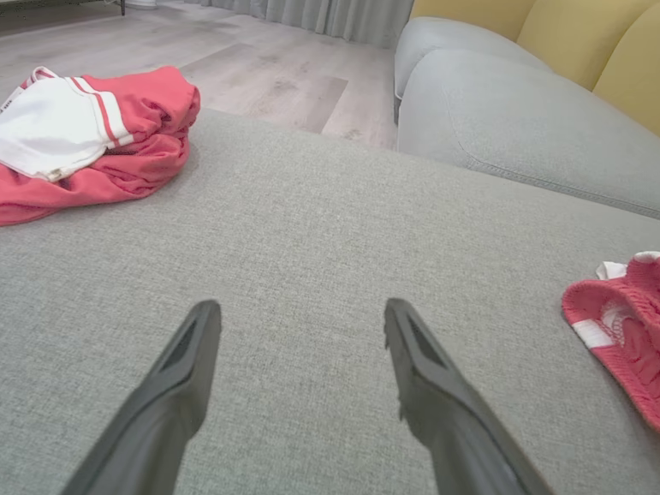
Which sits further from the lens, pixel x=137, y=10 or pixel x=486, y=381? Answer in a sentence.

The farther one is pixel x=137, y=10.

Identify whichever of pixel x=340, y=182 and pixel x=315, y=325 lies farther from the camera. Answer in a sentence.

It's pixel x=340, y=182.

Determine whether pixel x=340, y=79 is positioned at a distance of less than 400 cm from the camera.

Yes.

